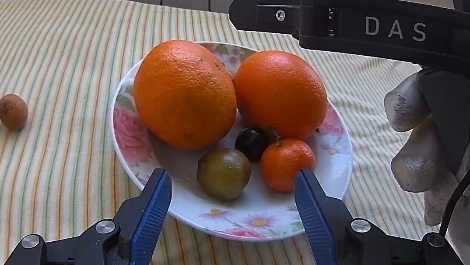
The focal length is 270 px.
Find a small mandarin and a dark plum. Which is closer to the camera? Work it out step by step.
Small mandarin: pixel (287, 165), depth ≈ 16.6 cm
Dark plum: pixel (250, 142), depth ≈ 18.9 cm
Compare the depths: 16.6 < 18.9
Closer to the camera: small mandarin
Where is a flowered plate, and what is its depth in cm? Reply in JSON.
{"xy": [238, 223], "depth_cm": 13.7}
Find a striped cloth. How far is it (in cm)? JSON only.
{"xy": [19, 207], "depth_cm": 12.1}
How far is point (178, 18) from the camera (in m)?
0.319
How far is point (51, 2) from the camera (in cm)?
27.6
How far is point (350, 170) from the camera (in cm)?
17.6
